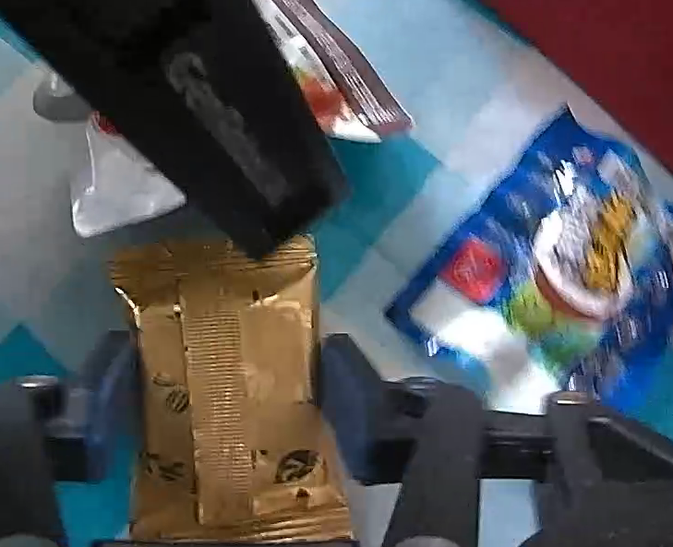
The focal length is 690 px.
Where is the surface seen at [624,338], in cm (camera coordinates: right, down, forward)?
(7.6, 1.8, 17.0)

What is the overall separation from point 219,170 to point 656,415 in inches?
5.86

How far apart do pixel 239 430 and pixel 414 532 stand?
0.231ft

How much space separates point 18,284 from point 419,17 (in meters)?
0.14

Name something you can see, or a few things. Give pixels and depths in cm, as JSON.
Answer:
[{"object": "gold foil packet", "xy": [231, 399], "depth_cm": 13.2}]

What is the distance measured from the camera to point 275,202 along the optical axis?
9.7 cm

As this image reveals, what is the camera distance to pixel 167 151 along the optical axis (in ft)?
0.28

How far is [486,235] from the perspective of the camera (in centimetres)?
17.7

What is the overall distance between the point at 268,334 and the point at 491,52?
0.13 m

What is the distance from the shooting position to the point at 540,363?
166 mm

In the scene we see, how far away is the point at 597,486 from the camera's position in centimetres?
7.3

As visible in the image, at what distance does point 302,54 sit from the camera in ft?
0.59

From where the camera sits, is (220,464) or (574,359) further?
(574,359)

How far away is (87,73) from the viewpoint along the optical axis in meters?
0.07

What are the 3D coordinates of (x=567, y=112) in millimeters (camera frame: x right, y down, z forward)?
(72, -47, 199)

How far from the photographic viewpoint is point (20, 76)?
18.3 cm

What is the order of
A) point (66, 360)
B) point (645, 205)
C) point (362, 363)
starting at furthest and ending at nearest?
point (645, 205), point (66, 360), point (362, 363)

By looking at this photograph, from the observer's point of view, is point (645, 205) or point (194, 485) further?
point (645, 205)
